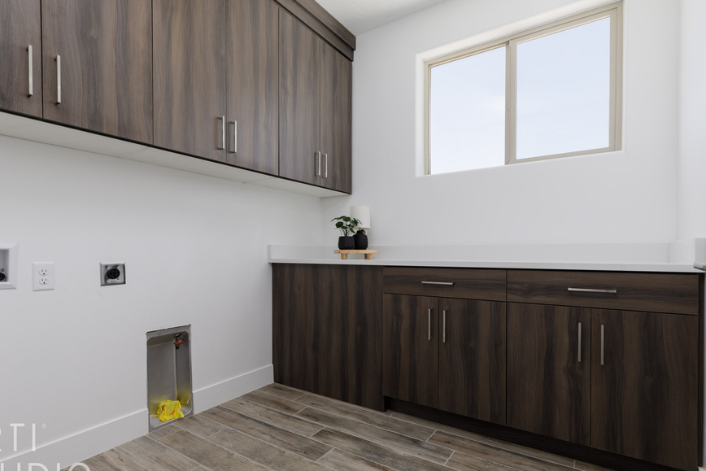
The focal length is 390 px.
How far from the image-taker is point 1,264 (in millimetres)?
1491

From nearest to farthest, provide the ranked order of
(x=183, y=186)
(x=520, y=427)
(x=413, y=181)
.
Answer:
(x=520, y=427) < (x=183, y=186) < (x=413, y=181)

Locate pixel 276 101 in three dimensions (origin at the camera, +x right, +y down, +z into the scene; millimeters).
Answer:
(-462, -803, 2380)

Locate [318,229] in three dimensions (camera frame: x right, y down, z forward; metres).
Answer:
(-0.29, -0.04, 3.23)

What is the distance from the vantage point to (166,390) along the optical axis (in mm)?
2124

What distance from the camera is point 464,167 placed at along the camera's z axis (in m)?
2.75

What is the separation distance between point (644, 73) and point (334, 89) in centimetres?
181

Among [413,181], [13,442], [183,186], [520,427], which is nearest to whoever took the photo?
[13,442]

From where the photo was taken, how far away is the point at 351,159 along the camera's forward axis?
3075 millimetres

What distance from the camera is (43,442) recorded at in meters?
1.56

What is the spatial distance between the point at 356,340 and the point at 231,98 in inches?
60.5

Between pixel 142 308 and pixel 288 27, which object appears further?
pixel 288 27

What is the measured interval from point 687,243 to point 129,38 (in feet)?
8.10

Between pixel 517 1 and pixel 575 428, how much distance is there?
2356 millimetres

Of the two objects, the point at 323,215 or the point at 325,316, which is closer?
the point at 325,316

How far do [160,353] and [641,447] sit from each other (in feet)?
7.46

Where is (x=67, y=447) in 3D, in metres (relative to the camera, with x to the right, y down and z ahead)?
(-1.25, 0.93, 1.63)

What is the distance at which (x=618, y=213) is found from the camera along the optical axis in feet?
7.09

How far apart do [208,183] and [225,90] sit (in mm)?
578

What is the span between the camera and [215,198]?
239 cm

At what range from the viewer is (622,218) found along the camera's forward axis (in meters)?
2.15

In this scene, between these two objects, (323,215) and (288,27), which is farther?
(323,215)

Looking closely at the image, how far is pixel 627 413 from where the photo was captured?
1.64 meters
